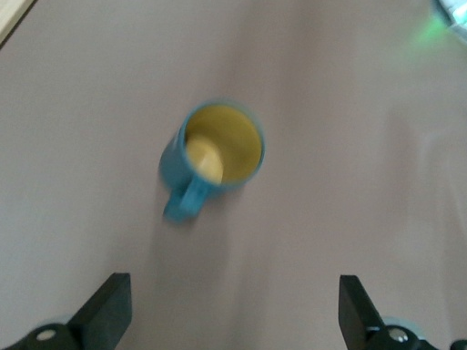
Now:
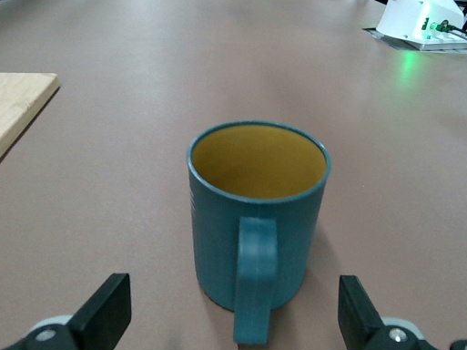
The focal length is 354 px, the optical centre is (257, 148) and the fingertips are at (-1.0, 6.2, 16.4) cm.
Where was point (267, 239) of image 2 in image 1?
[199, 198]
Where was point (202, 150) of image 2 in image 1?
[197, 112]
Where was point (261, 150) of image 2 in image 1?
[233, 123]
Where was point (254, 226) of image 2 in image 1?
[196, 187]
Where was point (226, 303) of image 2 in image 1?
[168, 188]
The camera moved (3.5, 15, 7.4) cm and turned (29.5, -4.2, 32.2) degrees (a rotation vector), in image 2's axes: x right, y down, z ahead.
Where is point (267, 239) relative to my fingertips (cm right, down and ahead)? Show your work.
In image 1: (199, 198)
Lens distortion: small
With the camera's turn undone = (199, 198) rotated by (-29.5, 4.2, -32.2) degrees = (317, 432)
Parallax in y = 432 - 239 = 193 px
Pixels from centre = 432 - 148 = 284 px
Depth = (focal length · move down - pixels from centre · move ahead) / parallax = (354 · 15 - 284 · 7.4) / 193 = (5310 - 2101.6) / 193 = 3208.4 / 193 = 16.6 cm
Right of the camera = (x - centre x) · depth / focal length = (267 - 257) · 16.6 / 354 = 0.5 cm
Down from the camera = (y - centre y) · depth / focal length = (239 - 148) · 16.6 / 354 = 4.3 cm
Offset = (right, down, depth) - fingertips = (0.5, 4.3, 16.6) - (-1.0, 6.2, 16.4) = (1.5, -1.9, 0.2) cm
Between the fingers? no
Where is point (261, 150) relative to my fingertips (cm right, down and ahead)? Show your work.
In image 1: (233, 123)
Lens distortion: small
With the camera's turn undone = (233, 123) rotated by (-29.5, 4.2, -32.2) degrees = (301, 317)
Parallax in y = 317 - 150 = 167 px
Pixels from centre = 317 - 148 = 169 px
Depth = (focal length · move down - pixels from centre · move ahead) / parallax = (354 · 15 - 169 · 7.4) / 167 = (5310 - 1250.6) / 167 = 4059.4 / 167 = 24.3 cm
Right of the camera = (x - centre x) · depth / focal length = (261 - 257) · 24.3 / 354 = 0.3 cm
Down from the camera = (y - centre y) · depth / focal length = (150 - 148) · 24.3 / 354 = 0.1 cm
Offset = (right, down, depth) - fingertips = (0.3, 0.1, 24.3) - (-1.0, 6.2, 16.4) = (1.3, -6.1, 7.9) cm
Between the fingers? no
